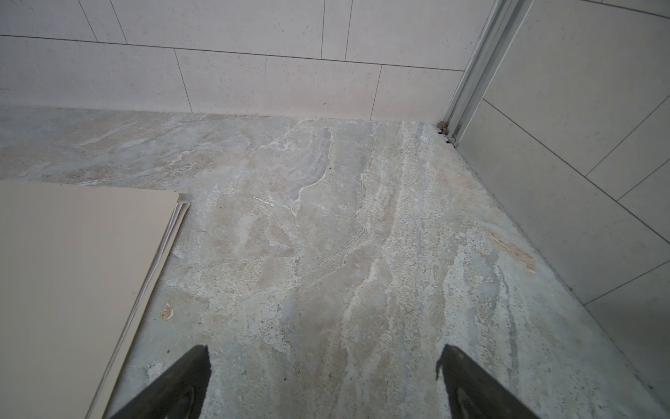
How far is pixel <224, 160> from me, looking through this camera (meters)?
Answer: ~0.302 m.
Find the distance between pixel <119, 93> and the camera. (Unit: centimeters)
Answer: ~34.6 cm.
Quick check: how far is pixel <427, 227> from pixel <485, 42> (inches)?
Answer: ~11.5 in.
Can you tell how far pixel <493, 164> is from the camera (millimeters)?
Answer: ~347 mm.
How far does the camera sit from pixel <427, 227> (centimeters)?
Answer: ~25.3 cm.
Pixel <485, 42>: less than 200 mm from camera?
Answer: No.
